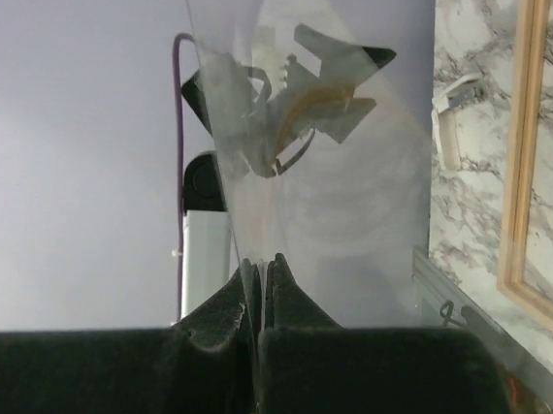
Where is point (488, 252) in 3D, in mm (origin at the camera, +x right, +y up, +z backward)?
(315, -68, -552)

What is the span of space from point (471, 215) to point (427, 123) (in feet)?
0.707

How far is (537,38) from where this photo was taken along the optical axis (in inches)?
15.91

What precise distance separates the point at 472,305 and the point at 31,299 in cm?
81.7

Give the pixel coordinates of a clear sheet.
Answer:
(351, 198)

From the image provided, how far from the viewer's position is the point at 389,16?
0.646 m

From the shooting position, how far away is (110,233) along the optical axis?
0.721m

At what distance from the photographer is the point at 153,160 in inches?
26.98

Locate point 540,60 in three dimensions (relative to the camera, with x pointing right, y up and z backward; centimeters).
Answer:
(29.0, 16.1, -40.7)

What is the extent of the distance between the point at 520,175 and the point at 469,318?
289 millimetres

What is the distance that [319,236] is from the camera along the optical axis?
2.519 ft

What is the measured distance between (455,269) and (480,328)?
10.6cm

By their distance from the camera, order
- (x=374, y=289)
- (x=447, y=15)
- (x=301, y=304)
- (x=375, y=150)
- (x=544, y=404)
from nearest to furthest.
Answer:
(x=301, y=304) → (x=544, y=404) → (x=447, y=15) → (x=375, y=150) → (x=374, y=289)

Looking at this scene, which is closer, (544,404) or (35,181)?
(544,404)

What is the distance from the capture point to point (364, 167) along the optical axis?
28.74 inches

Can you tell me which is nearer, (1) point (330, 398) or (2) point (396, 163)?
(1) point (330, 398)

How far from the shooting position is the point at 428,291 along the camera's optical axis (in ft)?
2.530

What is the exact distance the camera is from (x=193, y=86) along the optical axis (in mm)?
408
